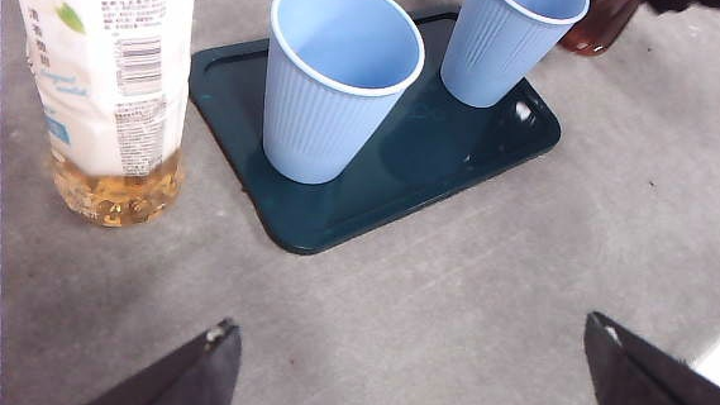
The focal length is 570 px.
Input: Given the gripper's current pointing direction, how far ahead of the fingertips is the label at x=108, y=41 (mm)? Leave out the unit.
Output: 108
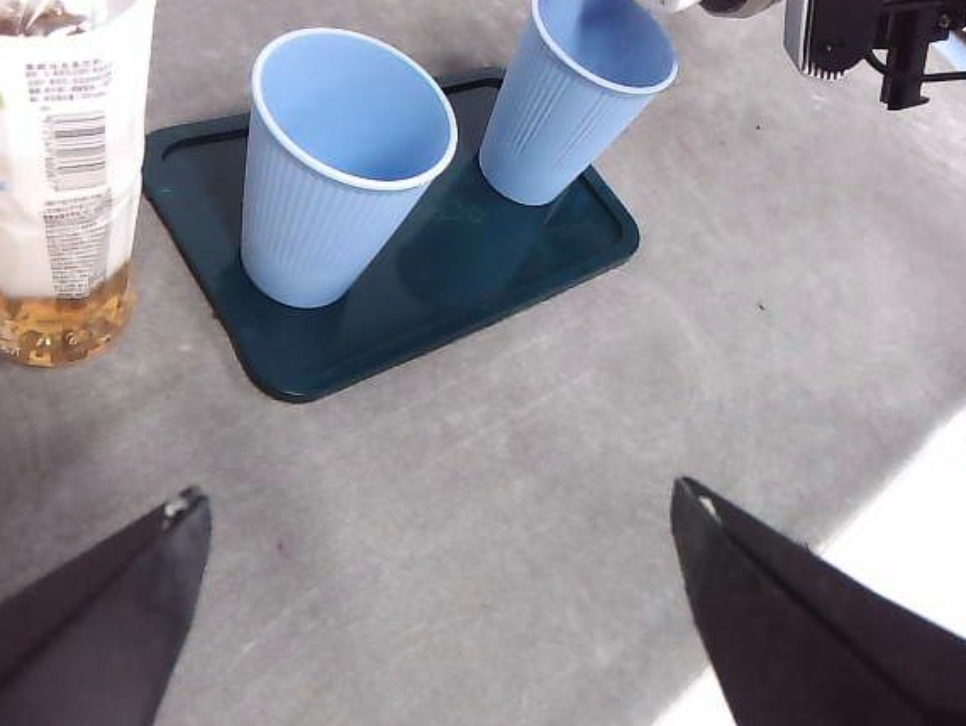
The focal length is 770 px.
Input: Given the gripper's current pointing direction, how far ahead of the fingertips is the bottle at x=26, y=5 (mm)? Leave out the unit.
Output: 100
